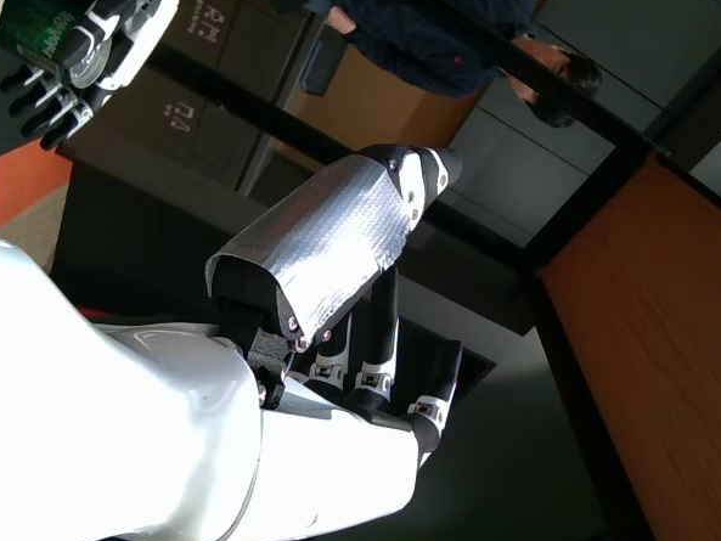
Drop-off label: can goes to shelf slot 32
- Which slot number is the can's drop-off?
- Slot 32
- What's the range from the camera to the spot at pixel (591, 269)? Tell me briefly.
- About 76.1 cm.
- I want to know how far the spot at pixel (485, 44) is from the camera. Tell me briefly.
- That's 69.6 cm.
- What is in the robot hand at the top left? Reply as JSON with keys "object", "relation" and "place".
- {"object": "green can", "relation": "in", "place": "robot hand at the top left"}
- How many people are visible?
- There is one person visible.
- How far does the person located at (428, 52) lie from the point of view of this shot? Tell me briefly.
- I'd say 121.7 cm.
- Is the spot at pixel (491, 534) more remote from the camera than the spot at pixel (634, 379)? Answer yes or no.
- Yes.
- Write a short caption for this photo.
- A robot's wrist camera looks past a black and white robotic hand with a silver-covered part, with a person in the background.
